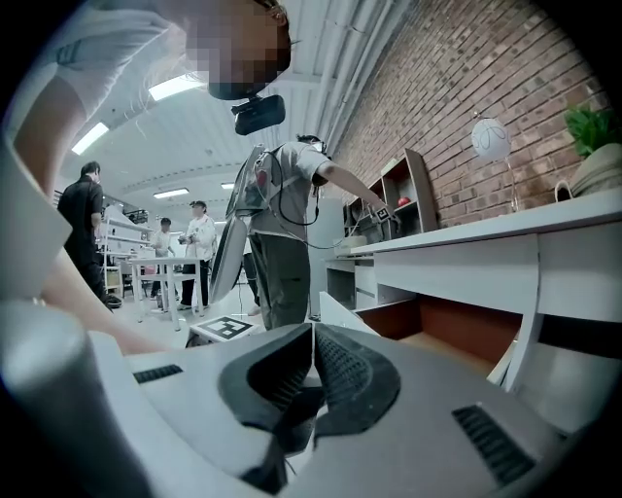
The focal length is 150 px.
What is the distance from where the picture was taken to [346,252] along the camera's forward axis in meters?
0.938

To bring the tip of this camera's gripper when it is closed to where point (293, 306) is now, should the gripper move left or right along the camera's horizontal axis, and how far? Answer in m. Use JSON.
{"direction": "left", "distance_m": 0.088}

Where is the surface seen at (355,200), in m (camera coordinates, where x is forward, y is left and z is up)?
(1.354, -0.410, 0.473)

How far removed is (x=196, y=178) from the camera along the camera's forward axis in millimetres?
2739

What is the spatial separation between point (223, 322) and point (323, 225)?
1.677 meters

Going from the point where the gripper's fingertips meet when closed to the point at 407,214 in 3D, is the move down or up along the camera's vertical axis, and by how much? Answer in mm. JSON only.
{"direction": "up", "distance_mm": 284}

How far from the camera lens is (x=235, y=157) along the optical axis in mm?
2625

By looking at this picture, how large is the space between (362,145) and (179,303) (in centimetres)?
334.2

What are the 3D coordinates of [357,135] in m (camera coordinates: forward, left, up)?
(1.417, -0.513, 1.318)

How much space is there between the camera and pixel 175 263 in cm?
127.8

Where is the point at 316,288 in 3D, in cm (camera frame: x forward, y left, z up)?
(169.8, -4.4, -45.3)

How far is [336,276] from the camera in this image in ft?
4.570

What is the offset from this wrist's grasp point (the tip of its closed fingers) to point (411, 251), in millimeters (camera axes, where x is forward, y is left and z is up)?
(134, -188, 50)

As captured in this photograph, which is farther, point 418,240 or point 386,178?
point 386,178

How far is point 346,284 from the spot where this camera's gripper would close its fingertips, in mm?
1372

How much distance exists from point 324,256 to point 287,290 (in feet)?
3.490

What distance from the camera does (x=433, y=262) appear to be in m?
0.192

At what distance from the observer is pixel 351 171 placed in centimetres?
168.3

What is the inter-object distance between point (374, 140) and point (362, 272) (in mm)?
1242

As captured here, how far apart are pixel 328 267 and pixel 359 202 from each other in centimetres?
71.0

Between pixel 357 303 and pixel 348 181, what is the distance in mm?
635

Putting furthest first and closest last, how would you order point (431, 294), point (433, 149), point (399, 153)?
point (399, 153)
point (433, 149)
point (431, 294)

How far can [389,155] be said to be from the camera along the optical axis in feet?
3.187

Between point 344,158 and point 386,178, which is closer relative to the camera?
point 386,178

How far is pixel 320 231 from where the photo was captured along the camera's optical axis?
5.798 ft

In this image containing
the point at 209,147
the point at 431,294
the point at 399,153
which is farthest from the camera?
the point at 209,147
